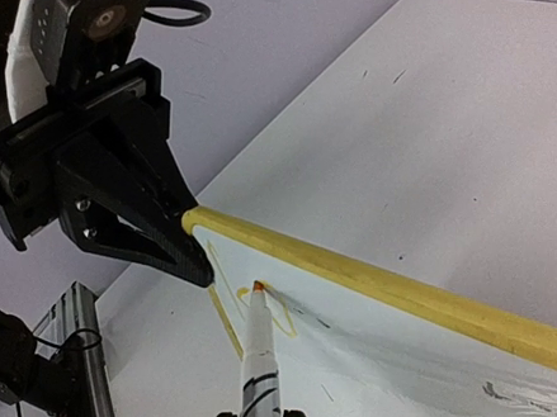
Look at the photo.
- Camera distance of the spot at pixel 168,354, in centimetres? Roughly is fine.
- roughly 45cm
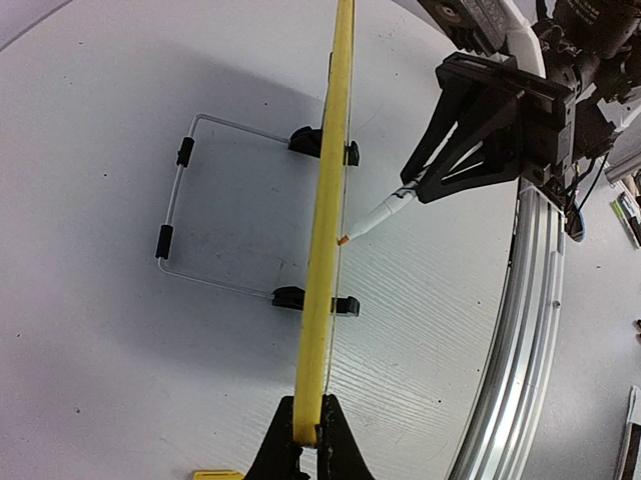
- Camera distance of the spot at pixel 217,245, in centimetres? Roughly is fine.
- roughly 28cm
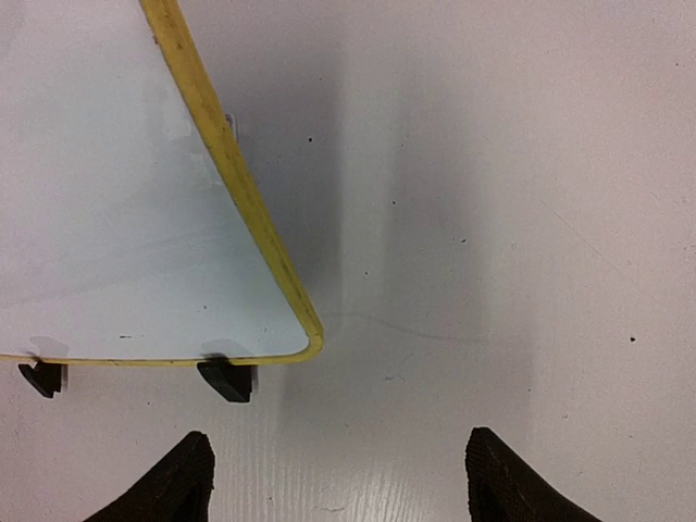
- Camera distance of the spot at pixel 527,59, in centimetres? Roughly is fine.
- roughly 21cm
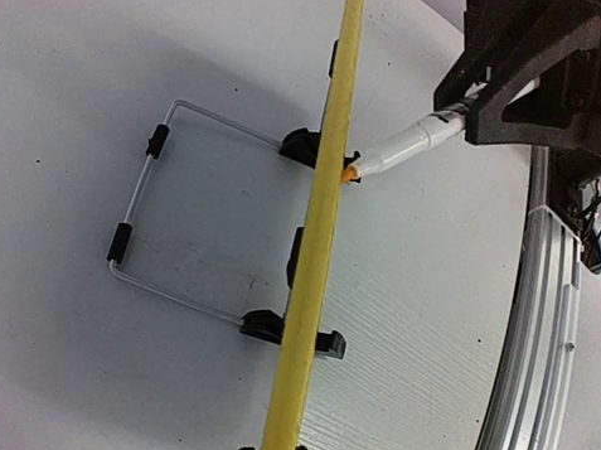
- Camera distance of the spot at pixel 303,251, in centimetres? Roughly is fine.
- roughly 8cm
